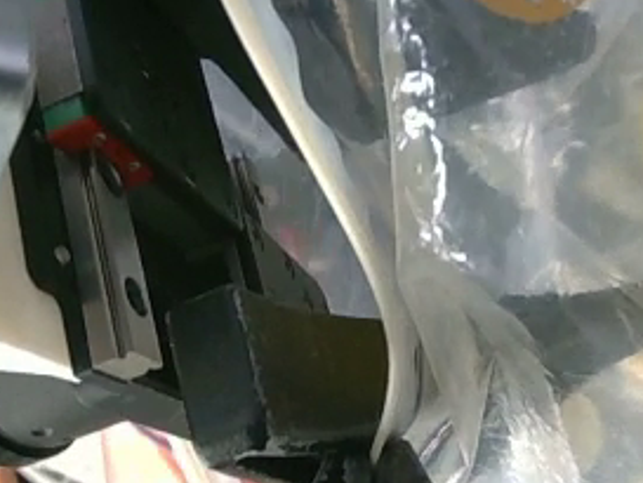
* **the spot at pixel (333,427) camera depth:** 12.9 centimeters
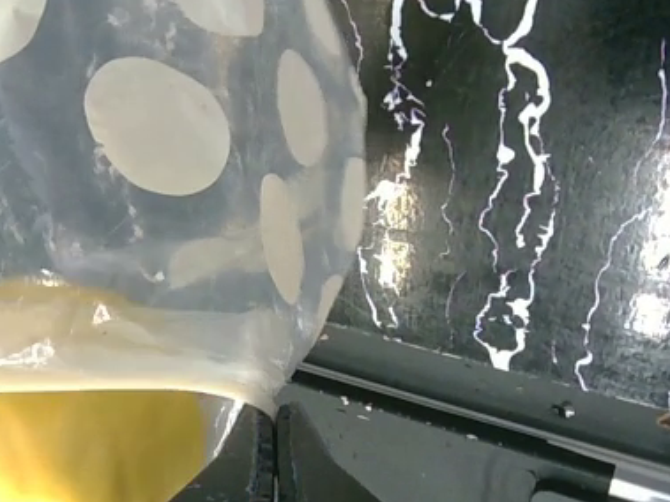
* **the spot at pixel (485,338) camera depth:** 33.0 centimeters
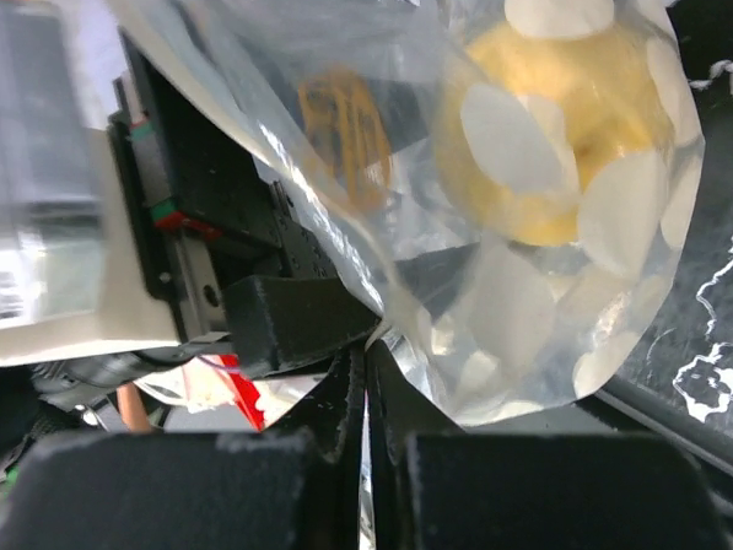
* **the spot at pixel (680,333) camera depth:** 21.5 centimeters
